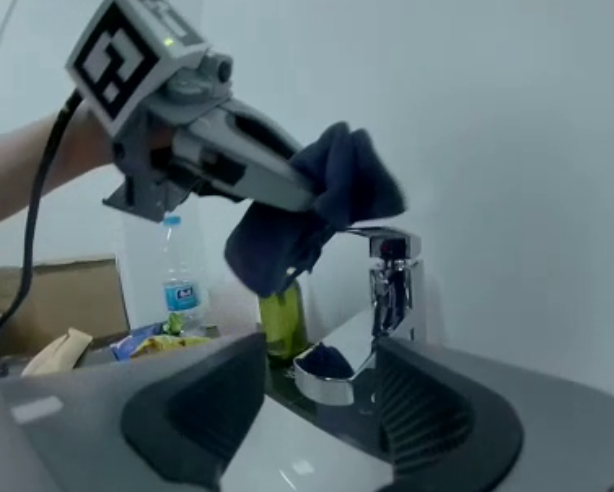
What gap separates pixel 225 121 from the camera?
152 millimetres

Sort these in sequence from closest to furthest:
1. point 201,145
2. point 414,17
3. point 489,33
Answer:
point 201,145
point 489,33
point 414,17

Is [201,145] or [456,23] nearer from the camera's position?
[201,145]

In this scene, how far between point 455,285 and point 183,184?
0.269 meters

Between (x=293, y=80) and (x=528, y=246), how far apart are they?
0.390 meters

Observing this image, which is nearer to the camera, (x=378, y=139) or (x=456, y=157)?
(x=456, y=157)

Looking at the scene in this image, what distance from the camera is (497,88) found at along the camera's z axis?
0.560 ft

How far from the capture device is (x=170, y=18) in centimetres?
10.6

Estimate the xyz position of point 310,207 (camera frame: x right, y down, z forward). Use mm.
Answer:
(2, -25, 161)

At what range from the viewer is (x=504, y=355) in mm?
205

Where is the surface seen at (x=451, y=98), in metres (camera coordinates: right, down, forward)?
(0.150, -0.150, 0.203)

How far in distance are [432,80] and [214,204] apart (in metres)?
0.504

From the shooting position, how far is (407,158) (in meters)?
0.248

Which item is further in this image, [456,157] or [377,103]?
[377,103]

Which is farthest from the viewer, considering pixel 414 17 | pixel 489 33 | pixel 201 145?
pixel 414 17

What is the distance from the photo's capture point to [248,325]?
1.224ft

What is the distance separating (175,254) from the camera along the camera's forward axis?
1.291 ft

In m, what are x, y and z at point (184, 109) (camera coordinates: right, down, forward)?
(-0.073, -0.079, 0.124)

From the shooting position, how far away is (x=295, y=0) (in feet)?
1.038

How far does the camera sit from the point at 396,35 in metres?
0.224

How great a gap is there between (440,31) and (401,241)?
243mm

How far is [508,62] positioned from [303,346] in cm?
40.5

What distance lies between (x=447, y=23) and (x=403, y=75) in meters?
0.081
